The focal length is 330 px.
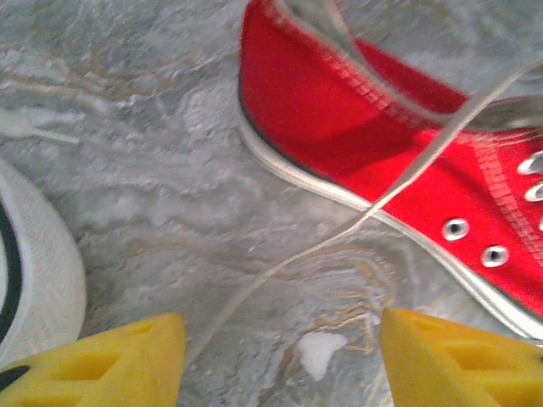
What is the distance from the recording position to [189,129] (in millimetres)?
156

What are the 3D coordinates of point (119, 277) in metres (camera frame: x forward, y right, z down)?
(0.139, -0.066, 0.031)

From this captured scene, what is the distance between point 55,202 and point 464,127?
0.527 ft

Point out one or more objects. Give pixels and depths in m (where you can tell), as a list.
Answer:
- slack lace (339,236)
- red shoe (365,136): 0.113 m

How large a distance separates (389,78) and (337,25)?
0.097ft

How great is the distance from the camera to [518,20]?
0.201m

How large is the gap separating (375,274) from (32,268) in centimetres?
13.3

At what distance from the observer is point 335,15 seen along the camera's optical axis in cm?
10.2

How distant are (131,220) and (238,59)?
94 millimetres

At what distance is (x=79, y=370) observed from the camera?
0.070 meters

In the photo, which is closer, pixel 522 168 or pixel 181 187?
pixel 522 168

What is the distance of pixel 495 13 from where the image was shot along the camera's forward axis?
19.9 centimetres

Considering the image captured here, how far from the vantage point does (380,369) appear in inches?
5.82

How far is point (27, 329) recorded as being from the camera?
9.3 centimetres

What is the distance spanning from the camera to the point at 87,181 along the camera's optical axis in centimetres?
14.4

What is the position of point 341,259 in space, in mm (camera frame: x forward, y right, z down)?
(155, 31, 26)

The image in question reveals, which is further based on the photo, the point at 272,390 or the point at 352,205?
the point at 352,205

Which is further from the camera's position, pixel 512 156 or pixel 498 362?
pixel 512 156
